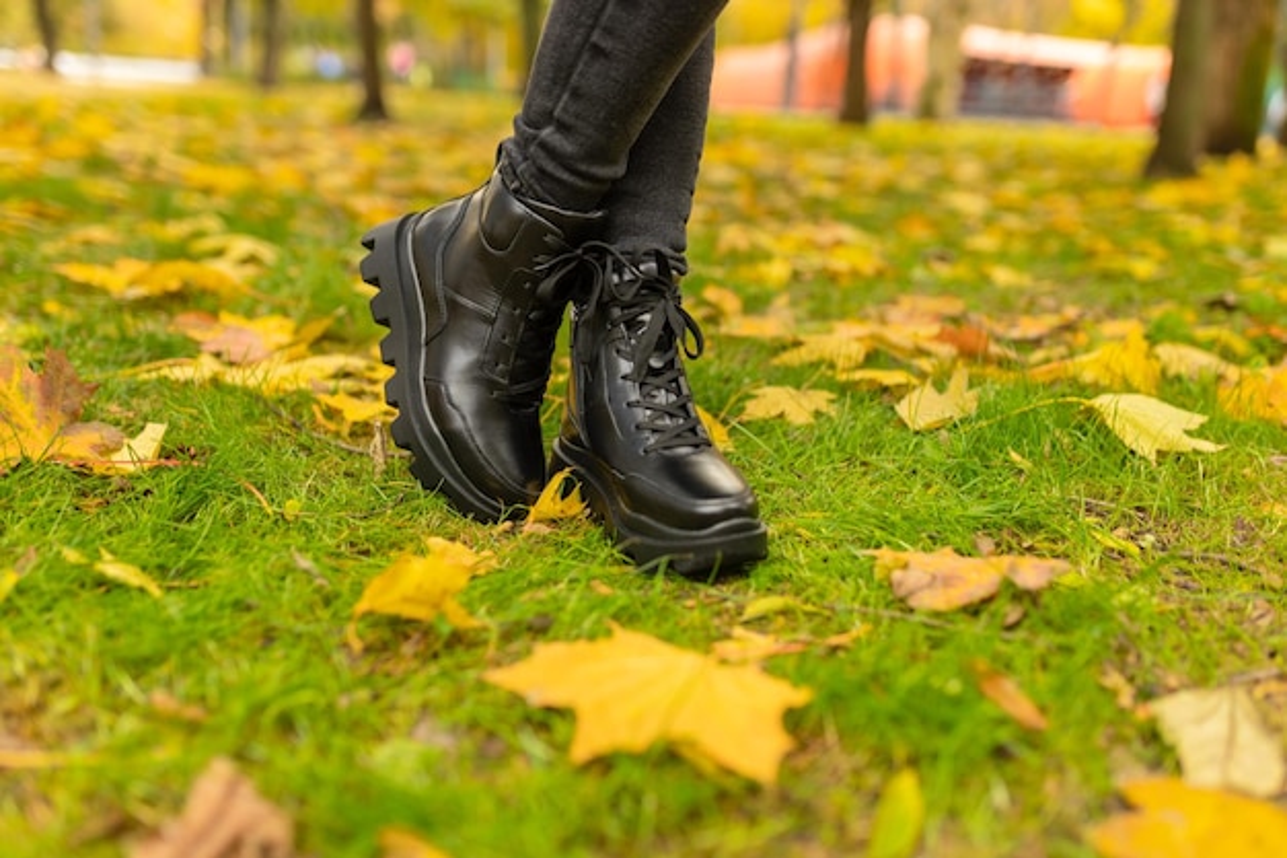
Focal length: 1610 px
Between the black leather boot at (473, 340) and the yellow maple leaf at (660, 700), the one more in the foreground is the yellow maple leaf.
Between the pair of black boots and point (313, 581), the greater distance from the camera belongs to the pair of black boots.
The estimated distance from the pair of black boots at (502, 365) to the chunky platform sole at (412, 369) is 69 mm.
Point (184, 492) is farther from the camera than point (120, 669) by 195 mm.
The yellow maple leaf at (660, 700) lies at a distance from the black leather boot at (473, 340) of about 383 mm.
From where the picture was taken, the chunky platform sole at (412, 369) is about 1183 mm away.
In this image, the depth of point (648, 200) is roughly 1154 mm.
